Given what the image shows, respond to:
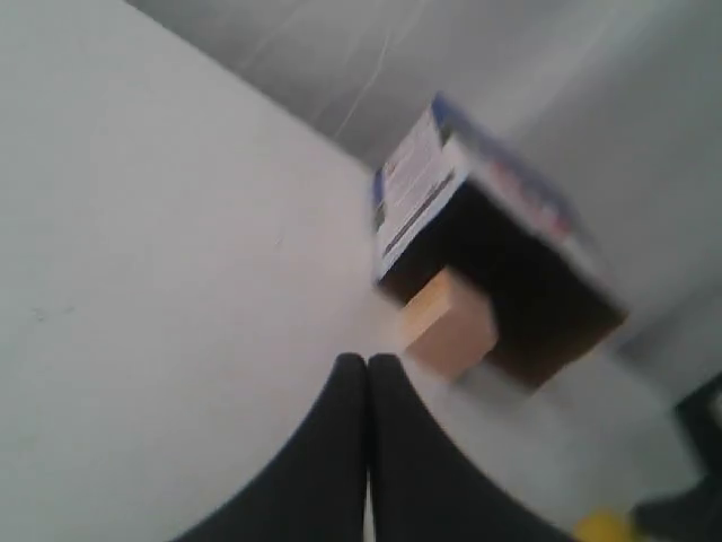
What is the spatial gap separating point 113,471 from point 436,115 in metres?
0.531

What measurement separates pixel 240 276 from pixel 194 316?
71mm

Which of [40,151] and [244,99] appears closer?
[40,151]

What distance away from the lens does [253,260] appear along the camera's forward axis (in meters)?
0.462

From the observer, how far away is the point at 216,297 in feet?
1.306

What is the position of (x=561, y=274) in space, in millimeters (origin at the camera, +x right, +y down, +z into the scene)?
(200, 28, 550)

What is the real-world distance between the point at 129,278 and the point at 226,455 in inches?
5.05

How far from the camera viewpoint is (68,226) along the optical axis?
0.355 metres

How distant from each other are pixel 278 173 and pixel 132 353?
1.094 ft

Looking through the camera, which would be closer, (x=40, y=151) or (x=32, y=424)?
(x=32, y=424)

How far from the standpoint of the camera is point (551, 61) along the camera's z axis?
749 mm

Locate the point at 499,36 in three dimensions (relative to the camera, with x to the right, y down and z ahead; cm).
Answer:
(18.5, -27.7, 74.0)

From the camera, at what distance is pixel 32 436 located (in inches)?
9.80

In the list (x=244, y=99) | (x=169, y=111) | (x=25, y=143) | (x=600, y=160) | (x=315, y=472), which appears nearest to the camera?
(x=315, y=472)

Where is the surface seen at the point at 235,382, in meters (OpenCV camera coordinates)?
(-0.079, 0.086, 0.354)

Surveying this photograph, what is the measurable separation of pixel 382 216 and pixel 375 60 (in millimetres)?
247

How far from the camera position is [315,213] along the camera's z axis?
60.5cm

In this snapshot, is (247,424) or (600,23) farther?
(600,23)

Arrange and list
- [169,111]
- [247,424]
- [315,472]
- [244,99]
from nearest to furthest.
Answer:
[315,472] < [247,424] < [169,111] < [244,99]

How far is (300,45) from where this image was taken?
765 millimetres

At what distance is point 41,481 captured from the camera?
23.8 centimetres

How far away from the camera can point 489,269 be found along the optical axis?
0.548 metres

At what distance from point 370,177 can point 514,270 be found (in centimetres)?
32.5
